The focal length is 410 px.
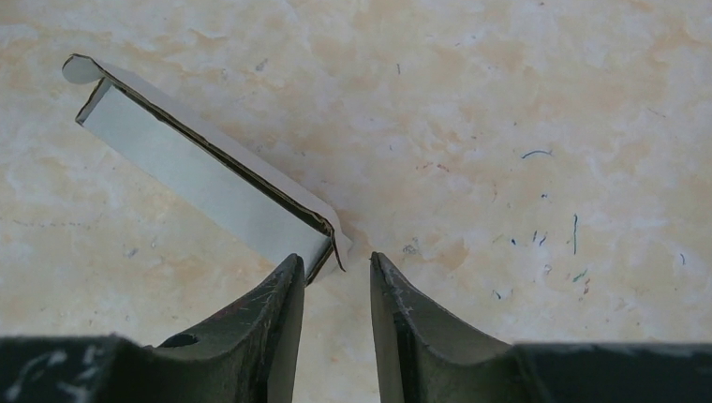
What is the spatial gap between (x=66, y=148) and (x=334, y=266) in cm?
19.0

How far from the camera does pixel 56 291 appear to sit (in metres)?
0.239

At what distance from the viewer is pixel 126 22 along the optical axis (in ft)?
0.898

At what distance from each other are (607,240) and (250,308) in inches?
9.40

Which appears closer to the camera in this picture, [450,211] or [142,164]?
[142,164]

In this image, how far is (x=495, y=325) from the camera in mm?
239

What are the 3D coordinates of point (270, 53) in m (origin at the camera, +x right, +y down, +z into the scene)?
(-0.058, -0.099, 0.271)

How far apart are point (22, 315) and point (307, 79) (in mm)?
228

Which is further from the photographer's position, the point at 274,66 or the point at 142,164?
the point at 274,66

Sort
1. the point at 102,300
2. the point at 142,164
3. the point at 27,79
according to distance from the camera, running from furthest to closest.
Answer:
the point at 27,79 > the point at 102,300 > the point at 142,164

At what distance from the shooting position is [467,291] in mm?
243

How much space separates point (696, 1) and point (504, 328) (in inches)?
10.30

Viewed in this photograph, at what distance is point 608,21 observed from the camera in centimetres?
27.9

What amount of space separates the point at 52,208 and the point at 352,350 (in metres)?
0.207

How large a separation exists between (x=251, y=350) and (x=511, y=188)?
0.728 ft

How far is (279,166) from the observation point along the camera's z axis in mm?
255

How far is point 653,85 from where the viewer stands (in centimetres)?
27.0

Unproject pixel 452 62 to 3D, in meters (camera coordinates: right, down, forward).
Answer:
(0.064, -0.092, 0.271)

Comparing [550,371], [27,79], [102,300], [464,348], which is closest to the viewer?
[550,371]

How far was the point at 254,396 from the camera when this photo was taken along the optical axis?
6.6 cm

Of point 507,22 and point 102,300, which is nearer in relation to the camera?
point 102,300

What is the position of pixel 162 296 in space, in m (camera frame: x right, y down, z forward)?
(-0.117, 0.057, 0.240)

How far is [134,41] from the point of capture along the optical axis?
0.271 metres
